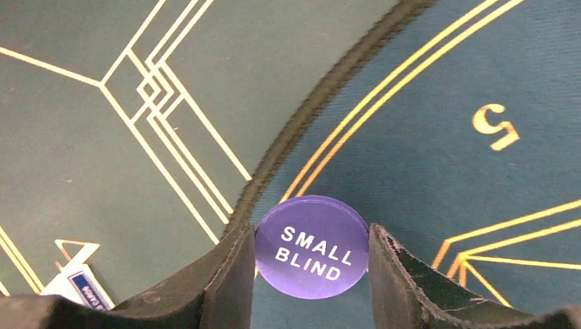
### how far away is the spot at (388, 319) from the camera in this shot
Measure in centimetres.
about 10.3 centimetres

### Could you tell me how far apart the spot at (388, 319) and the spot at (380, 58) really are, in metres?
about 0.097 metres

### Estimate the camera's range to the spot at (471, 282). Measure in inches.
about 5.8 inches

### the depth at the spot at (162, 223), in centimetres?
about 21.4 centimetres

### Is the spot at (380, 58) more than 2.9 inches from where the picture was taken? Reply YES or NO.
YES

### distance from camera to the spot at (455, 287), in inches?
about 3.2 inches

